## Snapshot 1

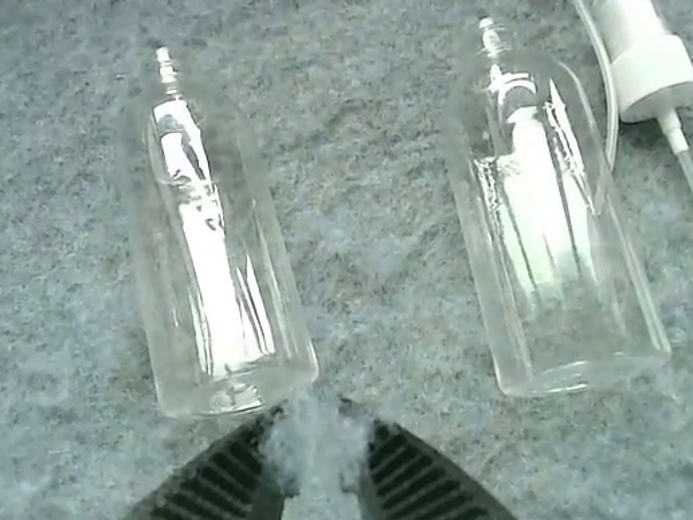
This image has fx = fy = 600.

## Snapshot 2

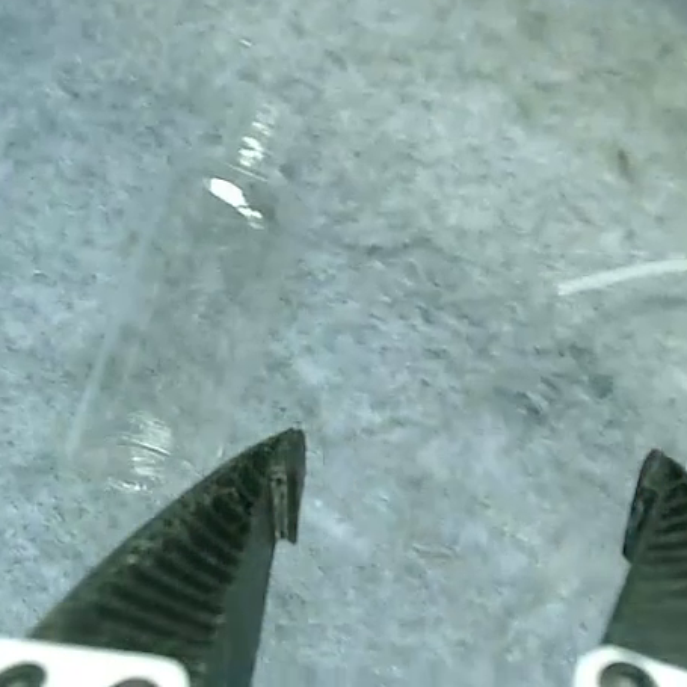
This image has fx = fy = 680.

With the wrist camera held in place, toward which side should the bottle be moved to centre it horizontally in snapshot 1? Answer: Left.
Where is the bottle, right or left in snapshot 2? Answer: Left.
